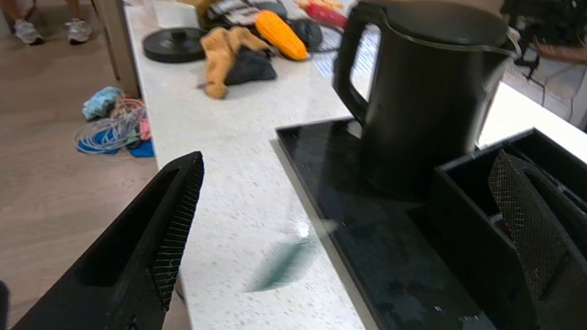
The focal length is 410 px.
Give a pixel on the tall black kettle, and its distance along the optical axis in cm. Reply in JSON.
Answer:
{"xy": [428, 91], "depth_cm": 41.7}

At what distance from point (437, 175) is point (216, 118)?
0.392 meters

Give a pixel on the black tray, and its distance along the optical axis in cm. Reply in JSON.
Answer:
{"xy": [384, 256], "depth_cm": 42.1}

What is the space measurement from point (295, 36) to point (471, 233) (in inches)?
24.91

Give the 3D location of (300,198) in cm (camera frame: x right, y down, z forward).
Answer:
(0.9, 4.3, 51.1)

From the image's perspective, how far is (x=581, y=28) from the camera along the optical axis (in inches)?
41.76

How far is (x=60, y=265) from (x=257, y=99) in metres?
1.266

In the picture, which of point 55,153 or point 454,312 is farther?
point 55,153

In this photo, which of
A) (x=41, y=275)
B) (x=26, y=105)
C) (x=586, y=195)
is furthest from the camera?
(x=26, y=105)

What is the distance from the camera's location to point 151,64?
85.2 cm

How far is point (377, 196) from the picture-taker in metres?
0.500

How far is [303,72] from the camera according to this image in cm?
81.8

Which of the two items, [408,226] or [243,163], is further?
[243,163]

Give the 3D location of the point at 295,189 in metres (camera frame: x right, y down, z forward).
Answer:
(0.004, 0.033, 0.526)

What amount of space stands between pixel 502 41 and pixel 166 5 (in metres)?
0.720

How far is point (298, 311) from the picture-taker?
1.248ft

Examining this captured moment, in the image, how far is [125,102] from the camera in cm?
238.7

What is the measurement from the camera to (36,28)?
350.8 cm

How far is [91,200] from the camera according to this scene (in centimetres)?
185.6
